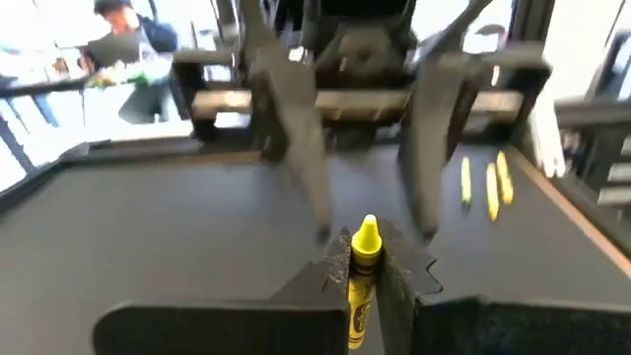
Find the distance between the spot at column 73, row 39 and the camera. Depth: 275.4 cm.
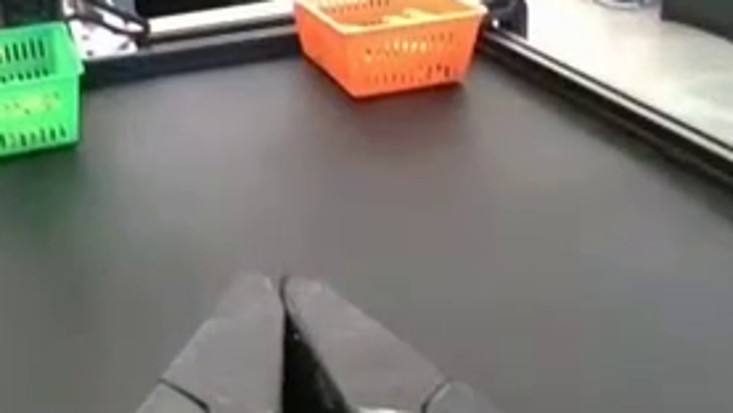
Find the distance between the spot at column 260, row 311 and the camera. Depth: 9.6 cm.
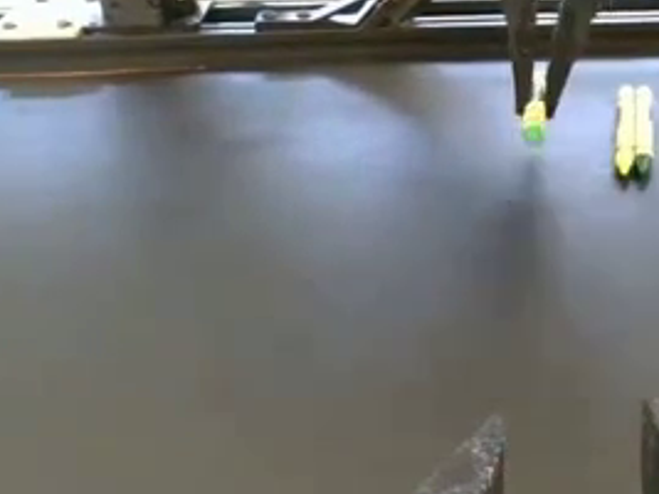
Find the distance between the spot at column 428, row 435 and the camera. Depth: 22.6 cm.
